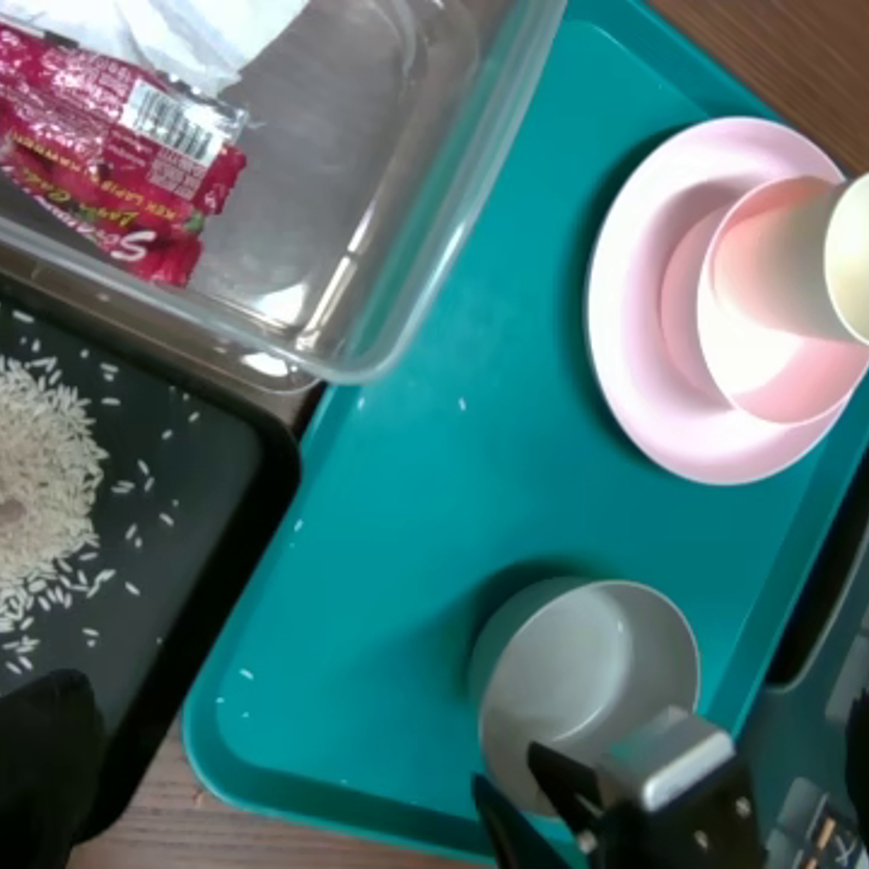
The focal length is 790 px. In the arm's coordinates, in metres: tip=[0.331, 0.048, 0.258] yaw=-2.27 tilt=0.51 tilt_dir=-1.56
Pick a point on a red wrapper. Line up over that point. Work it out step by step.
Red wrapper: at (107, 143)
Spot straight below the gripper: (234, 439)
Gap right in the image ≈ -0.043 m
Gap up in the image ≈ 0.107 m
Image right, in the arm's axes = (cos(yaw), sin(yaw)) = (cos(-2.27), sin(-2.27)) = (-0.644, -0.765)
Image up, in the arm's axes = (-sin(yaw), cos(yaw)) = (0.765, -0.644)
Move = gap right × image right + gap up × image up = -0.043 × (-0.644, -0.765) + 0.107 × (0.765, -0.644) = (0.110, -0.036) m
Goal = tip + move = (0.331, 0.048) + (0.110, -0.036) = (0.441, 0.012) m
Length of the move = √(0.110² + (-0.036)²) = 0.116 m
Lined up before moving (within 0.02 m)? 0.116 ≥ 0.02, so no
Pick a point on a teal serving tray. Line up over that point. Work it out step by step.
Teal serving tray: at (483, 491)
Spot straight below the gripper: (234, 439)
Gap right in the image ≈ 0.116 m
Gap up in the image ≈ -0.031 m
Image right, in the arm's axes = (cos(yaw), sin(yaw)) = (cos(-2.27), sin(-2.27)) = (-0.644, -0.765)
Image up, in the arm's axes = (-sin(yaw), cos(yaw)) = (0.765, -0.644)
Move = gap right × image right + gap up × image up = 0.116 × (-0.644, -0.765) + (-0.031) × (0.765, -0.644) = (-0.098, -0.069) m
Goal = tip + move = (0.331, 0.048) + (-0.098, -0.069) = (0.233, -0.021) m
Length of the move = √((-0.098)² + (-0.069)²) = 0.120 m
Lined up before moving (within 0.02 m)? 0.120 ≥ 0.02, so no
